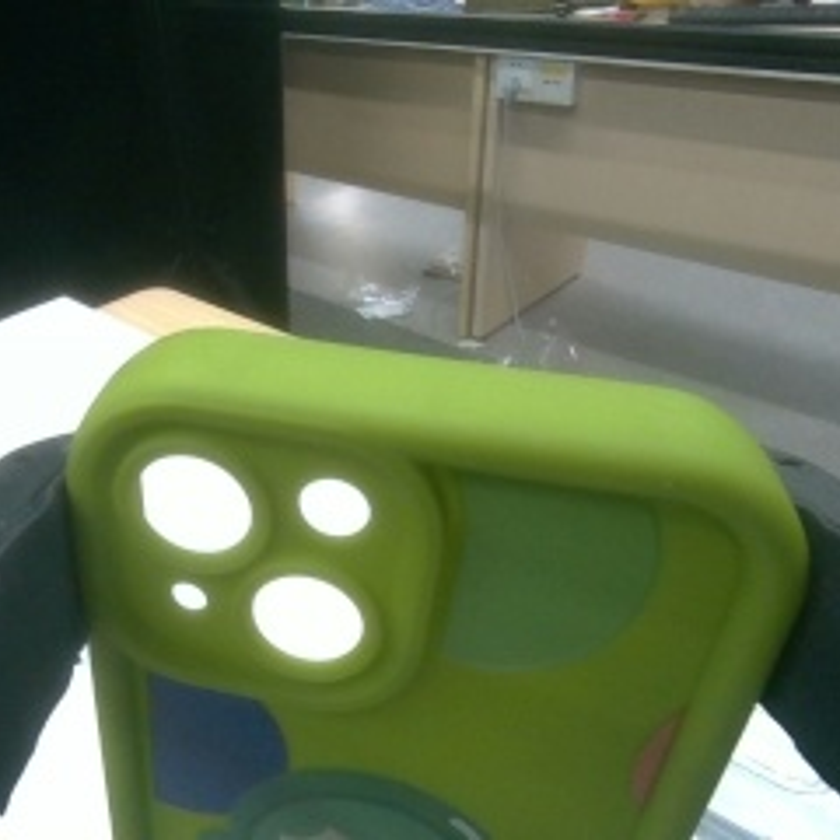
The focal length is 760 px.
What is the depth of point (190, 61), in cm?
141.6
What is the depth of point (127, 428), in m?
0.079
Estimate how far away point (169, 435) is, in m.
0.079
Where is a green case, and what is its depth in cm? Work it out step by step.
Location: (442, 568)
Opposite edges: (82, 584), (803, 584)
Size in pixels = 803 - 82 = 721 px
Real size ≈ 7.7 cm
Distance from the camera = focal length * real size / size in pixels = 760 * 7.7 / 721 = 8.1 cm
